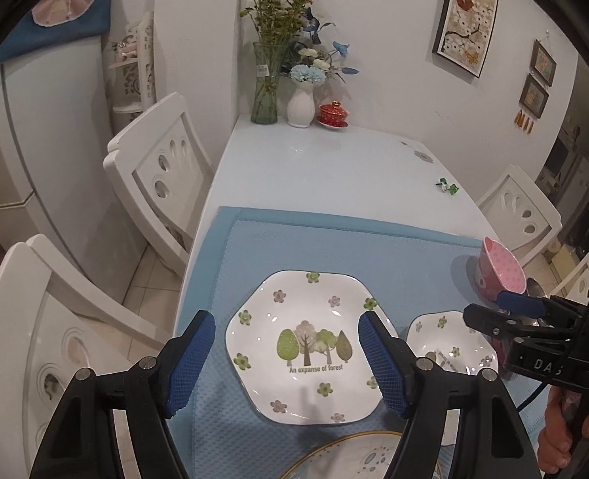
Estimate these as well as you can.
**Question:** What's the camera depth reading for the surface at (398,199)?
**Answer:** 530 millimeters.

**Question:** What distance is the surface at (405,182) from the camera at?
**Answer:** 602 millimeters.

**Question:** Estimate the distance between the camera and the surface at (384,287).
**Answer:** 340 millimeters.

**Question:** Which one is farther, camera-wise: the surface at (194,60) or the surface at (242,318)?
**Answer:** The surface at (194,60).

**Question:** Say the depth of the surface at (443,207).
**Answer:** 559 millimeters.

